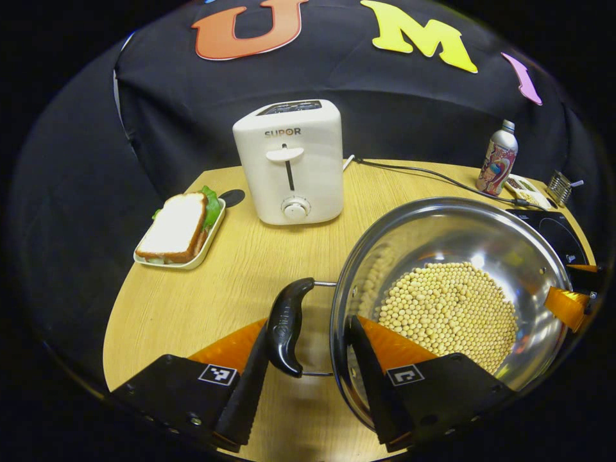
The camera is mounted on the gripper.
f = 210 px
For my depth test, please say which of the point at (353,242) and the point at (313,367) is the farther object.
point at (353,242)
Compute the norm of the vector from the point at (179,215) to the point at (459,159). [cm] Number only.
72.8
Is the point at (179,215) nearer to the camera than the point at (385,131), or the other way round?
point at (179,215)
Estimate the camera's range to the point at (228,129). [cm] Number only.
43.3
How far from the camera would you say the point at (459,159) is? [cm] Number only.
47.4
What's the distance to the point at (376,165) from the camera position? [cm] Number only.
39.5
